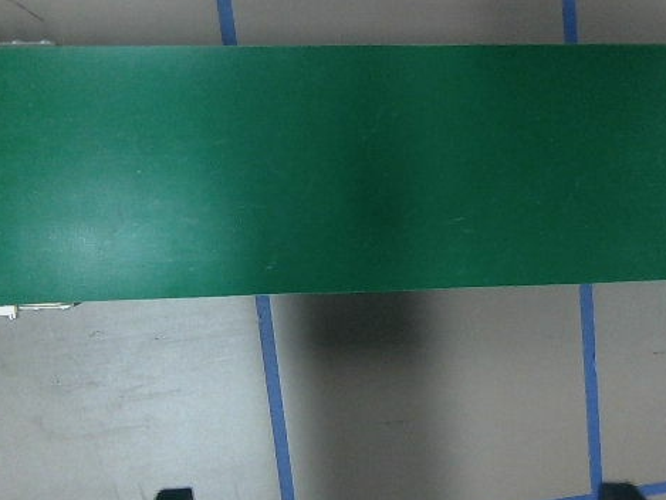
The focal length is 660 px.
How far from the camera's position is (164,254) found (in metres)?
0.401

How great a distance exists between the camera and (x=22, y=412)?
1.553ft

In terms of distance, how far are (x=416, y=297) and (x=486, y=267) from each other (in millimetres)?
81

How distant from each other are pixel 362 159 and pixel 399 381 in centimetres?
18.0

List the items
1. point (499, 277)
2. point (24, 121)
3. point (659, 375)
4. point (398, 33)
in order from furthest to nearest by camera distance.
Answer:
1. point (659, 375)
2. point (398, 33)
3. point (499, 277)
4. point (24, 121)

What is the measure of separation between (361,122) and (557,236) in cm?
14.5

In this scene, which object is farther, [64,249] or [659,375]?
[659,375]

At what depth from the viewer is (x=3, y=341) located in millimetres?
467

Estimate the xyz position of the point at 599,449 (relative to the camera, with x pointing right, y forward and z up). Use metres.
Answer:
(0.210, 0.511, -0.157)

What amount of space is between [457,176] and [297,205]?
102 millimetres

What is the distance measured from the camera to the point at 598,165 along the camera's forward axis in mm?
417

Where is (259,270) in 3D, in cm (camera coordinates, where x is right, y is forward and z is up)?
(-4.6, 40.7, -1.3)

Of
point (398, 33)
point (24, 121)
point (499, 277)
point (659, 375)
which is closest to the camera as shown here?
point (24, 121)

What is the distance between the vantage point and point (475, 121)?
40.8cm

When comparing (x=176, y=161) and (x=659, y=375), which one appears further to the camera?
(x=659, y=375)

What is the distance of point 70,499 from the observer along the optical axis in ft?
1.584

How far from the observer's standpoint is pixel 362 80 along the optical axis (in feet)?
1.313

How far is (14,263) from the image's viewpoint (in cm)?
39.4

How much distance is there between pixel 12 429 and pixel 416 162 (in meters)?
0.344

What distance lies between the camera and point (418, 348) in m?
0.491

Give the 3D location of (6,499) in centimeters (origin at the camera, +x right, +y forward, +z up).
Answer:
(-23.9, 47.9, -18.2)

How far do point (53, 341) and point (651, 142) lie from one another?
427 millimetres

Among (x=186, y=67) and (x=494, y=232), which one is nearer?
(x=186, y=67)
